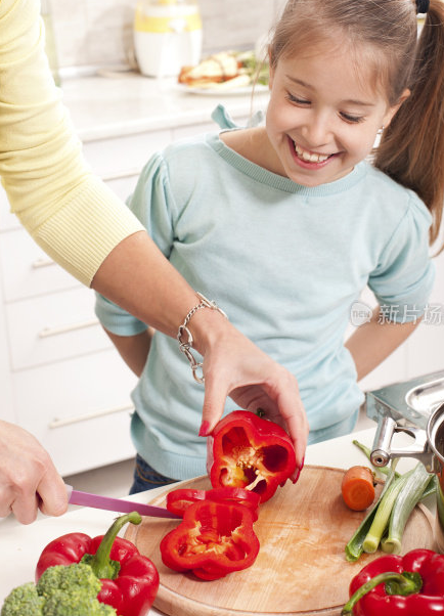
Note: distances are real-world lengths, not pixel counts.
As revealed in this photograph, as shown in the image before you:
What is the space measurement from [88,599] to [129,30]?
2.54 meters

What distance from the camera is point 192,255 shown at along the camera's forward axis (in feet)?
4.63

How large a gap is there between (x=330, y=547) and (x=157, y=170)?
25.8 inches

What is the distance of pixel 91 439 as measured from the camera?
2613mm

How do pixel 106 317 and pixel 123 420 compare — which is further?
pixel 123 420

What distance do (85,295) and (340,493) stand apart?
4.84 ft

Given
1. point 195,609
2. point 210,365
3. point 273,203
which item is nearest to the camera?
point 195,609

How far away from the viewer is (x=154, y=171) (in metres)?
1.42

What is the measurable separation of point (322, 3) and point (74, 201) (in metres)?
0.43

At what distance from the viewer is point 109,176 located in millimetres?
2371

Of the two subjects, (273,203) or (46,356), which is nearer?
(273,203)

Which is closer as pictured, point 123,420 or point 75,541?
point 75,541

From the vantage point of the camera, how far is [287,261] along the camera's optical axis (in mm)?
1410

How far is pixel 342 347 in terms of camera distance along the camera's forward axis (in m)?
1.54

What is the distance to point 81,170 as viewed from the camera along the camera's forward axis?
4.22 ft

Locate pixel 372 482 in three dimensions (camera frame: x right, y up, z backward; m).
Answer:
(0.18, -0.20, -1.09)

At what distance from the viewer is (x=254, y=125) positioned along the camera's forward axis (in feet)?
4.98

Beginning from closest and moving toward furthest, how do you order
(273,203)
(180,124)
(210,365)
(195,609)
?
(195,609)
(210,365)
(273,203)
(180,124)

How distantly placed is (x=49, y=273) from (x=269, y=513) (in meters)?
1.45

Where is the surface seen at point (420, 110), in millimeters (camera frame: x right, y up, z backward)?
(310, 308, -1454)

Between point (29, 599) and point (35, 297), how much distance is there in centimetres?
171

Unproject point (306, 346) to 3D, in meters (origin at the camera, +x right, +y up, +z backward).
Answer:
(0.13, -0.06, -1.44)

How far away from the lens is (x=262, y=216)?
1399 millimetres
